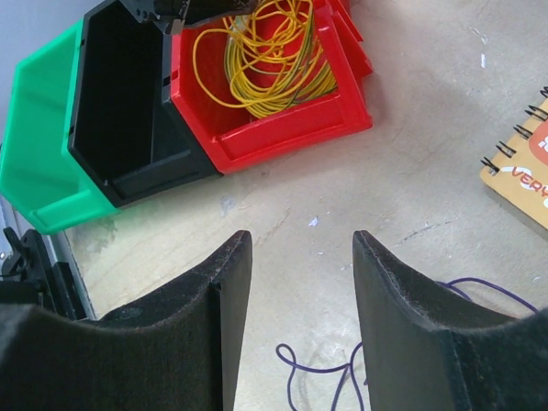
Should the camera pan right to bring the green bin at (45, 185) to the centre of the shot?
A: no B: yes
A
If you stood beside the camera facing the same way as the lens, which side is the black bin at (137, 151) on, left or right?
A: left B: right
A
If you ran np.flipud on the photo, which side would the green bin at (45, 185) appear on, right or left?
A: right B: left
B
